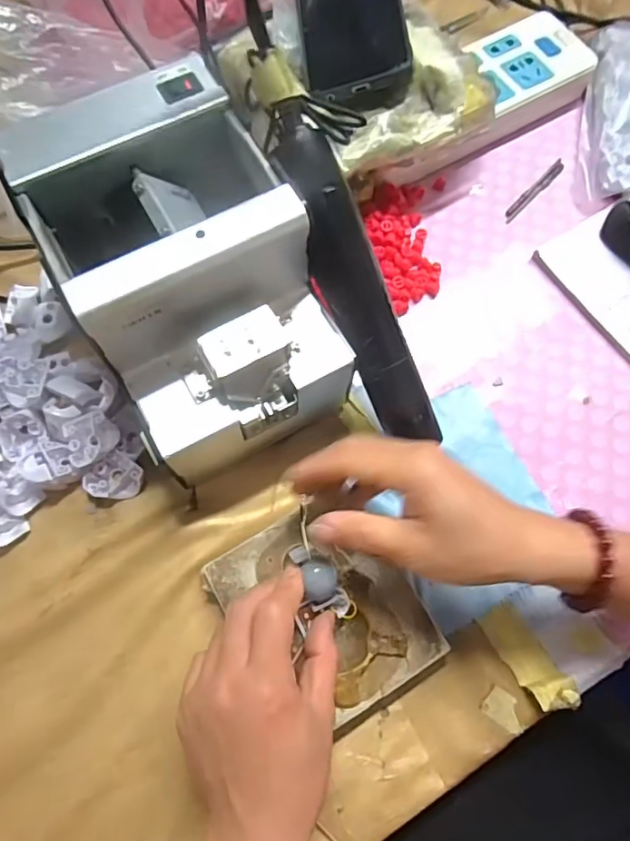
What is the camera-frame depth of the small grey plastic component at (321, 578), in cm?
30.4
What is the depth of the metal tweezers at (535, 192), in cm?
45.3
